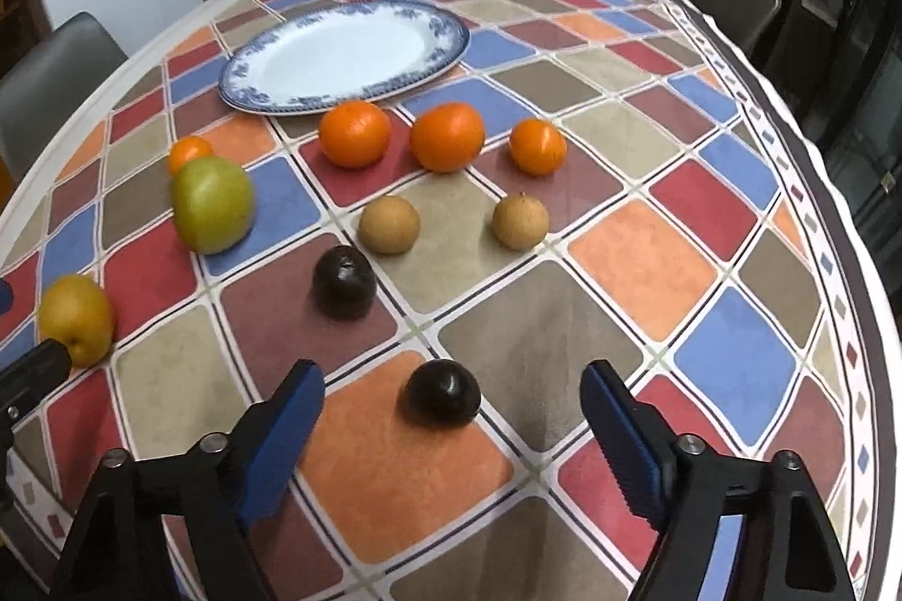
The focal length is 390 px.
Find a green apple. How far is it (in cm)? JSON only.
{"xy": [210, 190], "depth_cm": 14.9}
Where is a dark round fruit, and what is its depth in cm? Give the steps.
Location: (343, 272)
Opposite edges: (343, 245), (343, 319)
Size in the image = 319 - 245 = 74 px
Physical size ≈ 3.0 cm
Depth = focal length × physical size / size in the image = 390 × 3.0 / 74 = 15.8 cm
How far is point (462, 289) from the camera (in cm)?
17.1
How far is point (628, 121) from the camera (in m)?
0.25
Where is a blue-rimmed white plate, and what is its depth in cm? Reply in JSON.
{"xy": [371, 51], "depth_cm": 29.2}
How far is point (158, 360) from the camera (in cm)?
14.4
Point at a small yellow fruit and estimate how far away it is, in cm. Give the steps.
Location: (521, 221)
Opposite edges: (494, 209), (545, 234)
Size in the image = √((545 - 494)² + (234 - 209)²) = 57 px
Physical size ≈ 2.6 cm
Depth = focal length × physical size / size in the image = 390 × 2.6 / 57 = 17.8 cm
